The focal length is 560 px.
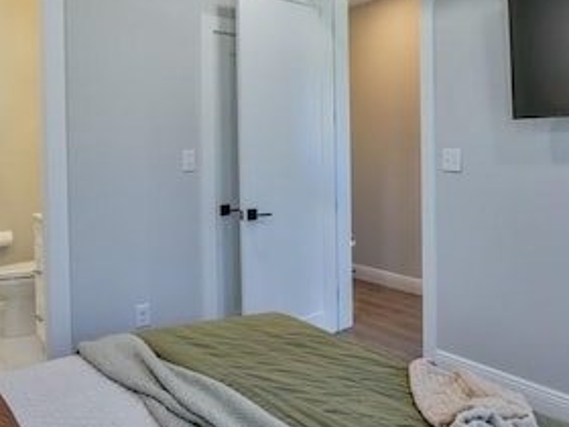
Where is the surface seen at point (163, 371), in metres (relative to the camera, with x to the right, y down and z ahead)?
(-0.32, 0.42, 1.63)

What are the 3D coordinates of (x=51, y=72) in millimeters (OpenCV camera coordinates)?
(-1085, -676, 2683)

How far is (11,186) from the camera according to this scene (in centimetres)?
419

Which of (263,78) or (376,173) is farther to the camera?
(376,173)

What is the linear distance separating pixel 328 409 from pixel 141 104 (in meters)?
2.06

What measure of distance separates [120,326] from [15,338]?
1.24 meters

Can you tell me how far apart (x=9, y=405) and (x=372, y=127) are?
13.4 feet

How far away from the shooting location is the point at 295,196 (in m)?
3.43

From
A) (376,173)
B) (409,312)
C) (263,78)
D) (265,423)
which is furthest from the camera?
(376,173)

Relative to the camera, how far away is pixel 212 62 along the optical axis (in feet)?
10.6

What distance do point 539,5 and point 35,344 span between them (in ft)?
11.1

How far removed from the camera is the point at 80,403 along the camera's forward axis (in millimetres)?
1577

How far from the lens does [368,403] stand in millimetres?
1470

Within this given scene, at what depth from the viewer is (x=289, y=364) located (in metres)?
1.73

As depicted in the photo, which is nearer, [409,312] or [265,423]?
[265,423]

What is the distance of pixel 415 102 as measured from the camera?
15.4ft

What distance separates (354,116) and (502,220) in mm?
2805

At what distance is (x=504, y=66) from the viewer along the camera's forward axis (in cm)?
254

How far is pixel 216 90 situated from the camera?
3.25m

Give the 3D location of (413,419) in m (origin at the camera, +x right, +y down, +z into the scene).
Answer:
(0.31, 0.48, 1.38)

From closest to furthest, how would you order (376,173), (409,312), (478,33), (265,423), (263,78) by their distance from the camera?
1. (265,423)
2. (478,33)
3. (263,78)
4. (409,312)
5. (376,173)

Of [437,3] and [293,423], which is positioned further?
[437,3]

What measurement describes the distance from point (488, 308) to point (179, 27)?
220 centimetres
